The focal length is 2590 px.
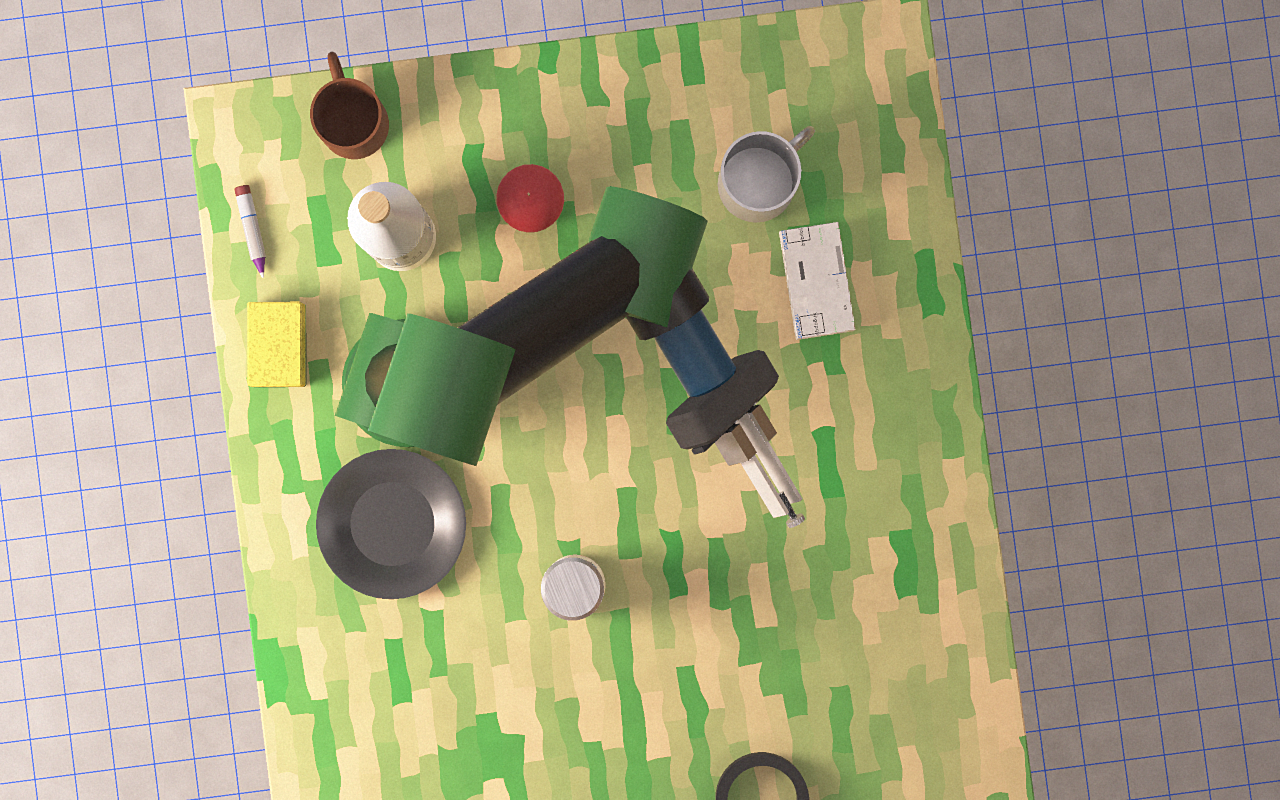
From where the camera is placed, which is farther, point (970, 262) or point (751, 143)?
point (970, 262)

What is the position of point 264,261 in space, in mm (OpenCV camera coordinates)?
(-409, -151, 2825)

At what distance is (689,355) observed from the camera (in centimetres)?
255.5

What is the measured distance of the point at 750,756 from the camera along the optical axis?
9.163 feet

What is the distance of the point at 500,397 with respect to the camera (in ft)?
7.900

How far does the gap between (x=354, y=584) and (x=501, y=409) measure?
0.248 metres

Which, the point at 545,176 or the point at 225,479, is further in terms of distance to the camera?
the point at 225,479

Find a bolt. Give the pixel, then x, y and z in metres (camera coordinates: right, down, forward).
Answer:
(792,516), at (0.154, 0.118, 2.624)

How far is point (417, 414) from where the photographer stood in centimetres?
234.6

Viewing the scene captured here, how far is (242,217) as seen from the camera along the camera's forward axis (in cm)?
282.3

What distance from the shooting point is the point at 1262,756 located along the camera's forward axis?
348.0 centimetres

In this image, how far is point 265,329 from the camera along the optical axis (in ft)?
9.168

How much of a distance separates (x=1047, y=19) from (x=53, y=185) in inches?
53.73

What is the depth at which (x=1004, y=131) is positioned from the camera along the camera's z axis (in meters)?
3.509

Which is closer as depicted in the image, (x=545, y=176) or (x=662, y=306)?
(x=662, y=306)

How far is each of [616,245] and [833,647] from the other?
0.573 meters

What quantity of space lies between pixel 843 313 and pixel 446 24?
0.949 meters

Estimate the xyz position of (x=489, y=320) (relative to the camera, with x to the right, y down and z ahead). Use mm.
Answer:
(-140, -74, 2413)

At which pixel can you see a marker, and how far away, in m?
(251, 227), 2.820 m
